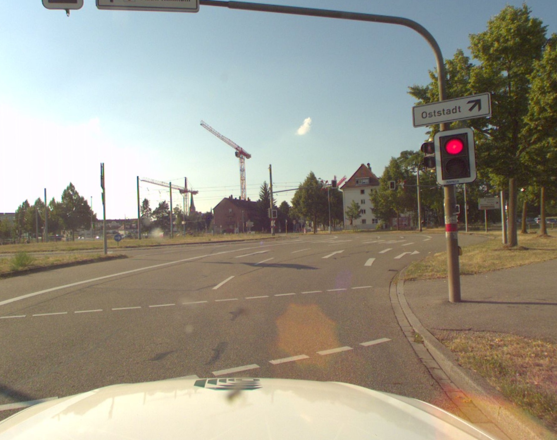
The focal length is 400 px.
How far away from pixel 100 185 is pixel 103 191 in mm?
1323

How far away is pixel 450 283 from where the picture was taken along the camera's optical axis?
1012 cm

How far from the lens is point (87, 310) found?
23.6 feet

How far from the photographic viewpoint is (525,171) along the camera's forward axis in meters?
20.0

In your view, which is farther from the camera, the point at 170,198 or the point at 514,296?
the point at 170,198

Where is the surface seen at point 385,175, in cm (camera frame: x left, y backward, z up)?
(-1561, -6404, 662)

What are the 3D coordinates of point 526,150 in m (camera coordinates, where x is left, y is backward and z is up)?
(-10.32, -18.90, 2.89)

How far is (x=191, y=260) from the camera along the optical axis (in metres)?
18.6

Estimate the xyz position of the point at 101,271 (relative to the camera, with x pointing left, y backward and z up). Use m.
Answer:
(6.71, -14.22, -1.92)

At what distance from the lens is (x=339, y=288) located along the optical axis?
32.6 ft

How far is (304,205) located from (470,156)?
203 feet

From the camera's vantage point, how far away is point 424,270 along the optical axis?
41.0 feet

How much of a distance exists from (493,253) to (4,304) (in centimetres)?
1701

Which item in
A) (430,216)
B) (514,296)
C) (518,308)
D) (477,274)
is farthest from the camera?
(430,216)

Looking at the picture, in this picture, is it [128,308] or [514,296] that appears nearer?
[128,308]

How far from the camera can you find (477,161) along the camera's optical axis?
16.8 metres

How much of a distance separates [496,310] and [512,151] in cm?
1274

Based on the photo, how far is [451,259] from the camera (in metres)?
15.4

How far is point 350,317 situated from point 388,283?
172 inches

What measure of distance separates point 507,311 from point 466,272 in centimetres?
497

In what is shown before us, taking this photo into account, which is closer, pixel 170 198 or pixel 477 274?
pixel 477 274

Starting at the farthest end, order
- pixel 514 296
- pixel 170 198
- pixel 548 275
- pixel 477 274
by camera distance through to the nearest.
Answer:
pixel 170 198, pixel 477 274, pixel 548 275, pixel 514 296

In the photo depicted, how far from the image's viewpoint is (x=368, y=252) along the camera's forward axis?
21531mm
